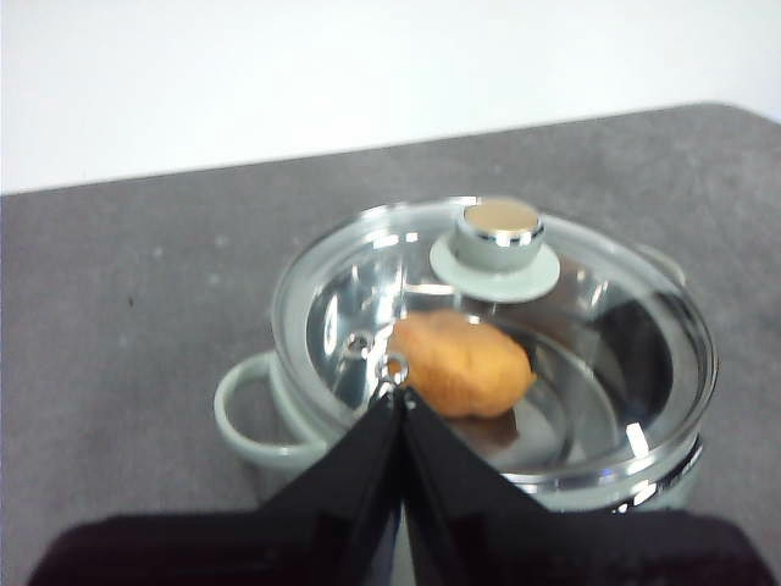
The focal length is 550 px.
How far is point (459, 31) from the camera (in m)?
0.769
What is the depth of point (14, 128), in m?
0.641
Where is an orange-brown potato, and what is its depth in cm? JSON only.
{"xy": [470, 369], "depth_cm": 33.1}
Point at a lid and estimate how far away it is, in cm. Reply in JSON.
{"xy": [614, 336], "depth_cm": 37.1}
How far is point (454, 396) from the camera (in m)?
0.335
